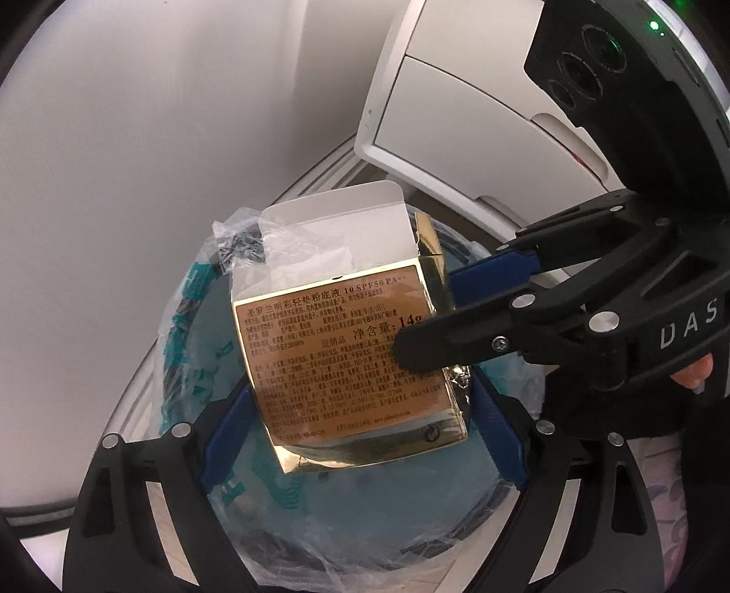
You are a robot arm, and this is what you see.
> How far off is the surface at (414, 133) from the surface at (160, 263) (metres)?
About 0.300 m.
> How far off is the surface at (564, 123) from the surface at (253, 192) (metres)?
About 0.366 m.
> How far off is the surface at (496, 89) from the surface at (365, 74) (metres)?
About 0.312 m.
